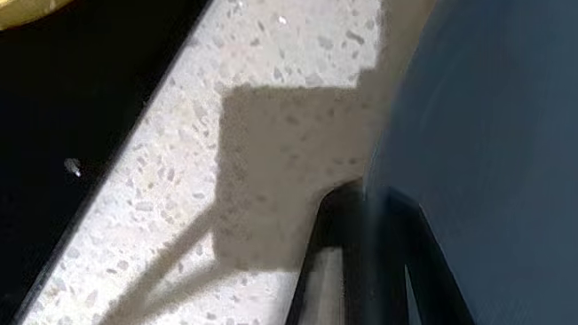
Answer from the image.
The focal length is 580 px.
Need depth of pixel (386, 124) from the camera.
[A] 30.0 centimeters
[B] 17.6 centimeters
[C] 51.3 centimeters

[B] 17.6 centimeters

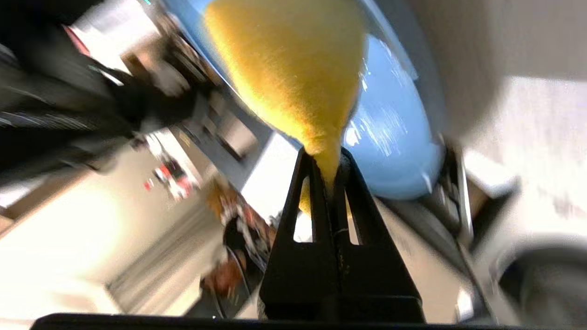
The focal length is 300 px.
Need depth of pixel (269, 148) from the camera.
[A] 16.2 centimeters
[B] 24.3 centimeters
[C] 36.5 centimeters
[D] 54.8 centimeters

[C] 36.5 centimeters

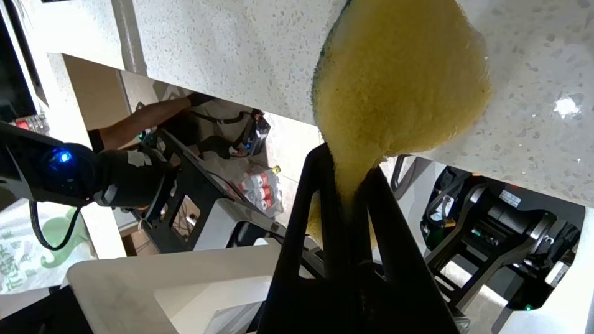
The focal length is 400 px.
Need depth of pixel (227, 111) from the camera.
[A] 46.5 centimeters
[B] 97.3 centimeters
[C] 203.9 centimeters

[C] 203.9 centimeters

